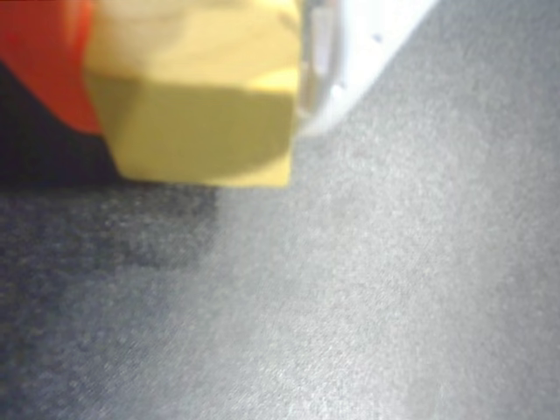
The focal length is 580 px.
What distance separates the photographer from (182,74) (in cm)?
6.1

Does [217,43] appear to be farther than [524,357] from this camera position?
No

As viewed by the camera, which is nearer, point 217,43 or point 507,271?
point 217,43

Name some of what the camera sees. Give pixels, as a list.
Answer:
- yellow cube [197, 105]

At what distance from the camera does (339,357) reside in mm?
97

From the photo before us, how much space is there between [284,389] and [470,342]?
3.3cm

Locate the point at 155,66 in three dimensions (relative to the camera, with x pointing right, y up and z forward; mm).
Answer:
(-16, 15, 61)

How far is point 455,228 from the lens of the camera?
3.94 inches

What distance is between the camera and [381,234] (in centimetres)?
10.0

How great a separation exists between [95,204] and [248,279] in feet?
0.10

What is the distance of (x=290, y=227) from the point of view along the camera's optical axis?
0.10 meters

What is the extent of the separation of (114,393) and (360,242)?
0.05 meters

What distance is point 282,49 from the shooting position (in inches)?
2.45

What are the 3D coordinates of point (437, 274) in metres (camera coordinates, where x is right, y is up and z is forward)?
(0.024, -0.012, 0.099)

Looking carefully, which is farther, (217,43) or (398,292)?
(398,292)

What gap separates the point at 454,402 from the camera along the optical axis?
0.317 feet

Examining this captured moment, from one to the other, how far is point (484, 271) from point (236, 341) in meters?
0.04

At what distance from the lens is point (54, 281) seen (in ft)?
0.32
